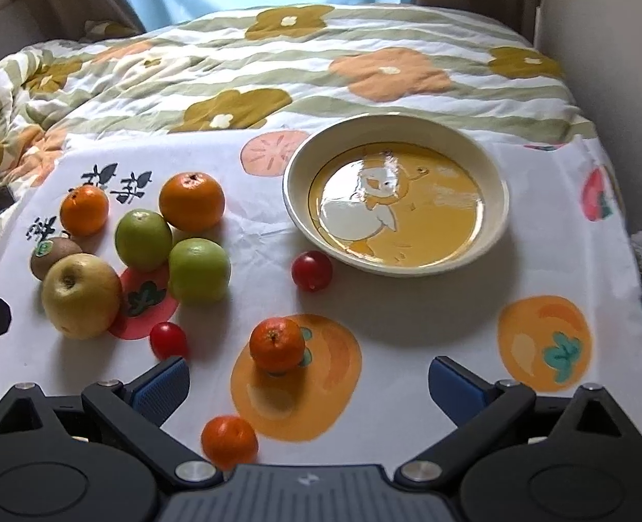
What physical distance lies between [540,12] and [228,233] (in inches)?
57.16

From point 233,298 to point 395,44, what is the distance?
920mm

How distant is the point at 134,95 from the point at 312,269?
94.2 cm

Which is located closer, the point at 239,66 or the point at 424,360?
the point at 424,360

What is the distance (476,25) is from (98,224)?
1234mm

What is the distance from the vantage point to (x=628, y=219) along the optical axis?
0.756 metres

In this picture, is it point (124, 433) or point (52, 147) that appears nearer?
point (124, 433)

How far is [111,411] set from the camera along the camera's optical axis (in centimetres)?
7.1

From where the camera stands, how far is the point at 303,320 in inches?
11.37

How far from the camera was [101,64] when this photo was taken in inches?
39.55

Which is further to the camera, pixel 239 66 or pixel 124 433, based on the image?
pixel 239 66

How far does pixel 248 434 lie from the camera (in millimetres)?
219

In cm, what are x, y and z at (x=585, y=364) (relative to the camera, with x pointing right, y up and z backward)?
(21.1, -8.0, -24.3)

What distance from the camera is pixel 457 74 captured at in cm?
82.4

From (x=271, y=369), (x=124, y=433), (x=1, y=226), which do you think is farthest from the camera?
(x=1, y=226)

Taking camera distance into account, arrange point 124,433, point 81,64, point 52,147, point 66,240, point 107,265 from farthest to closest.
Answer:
1. point 81,64
2. point 52,147
3. point 66,240
4. point 107,265
5. point 124,433

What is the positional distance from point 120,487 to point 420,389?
23.4cm

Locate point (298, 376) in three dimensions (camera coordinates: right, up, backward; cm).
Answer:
(-1.6, -8.2, -26.4)

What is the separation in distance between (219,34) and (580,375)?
1.298 metres

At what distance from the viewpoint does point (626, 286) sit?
0.226 metres

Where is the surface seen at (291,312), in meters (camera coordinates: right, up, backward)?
(-0.023, -0.039, -0.294)

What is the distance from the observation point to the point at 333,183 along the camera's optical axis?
14.23 inches

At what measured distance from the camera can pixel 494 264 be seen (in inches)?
11.95
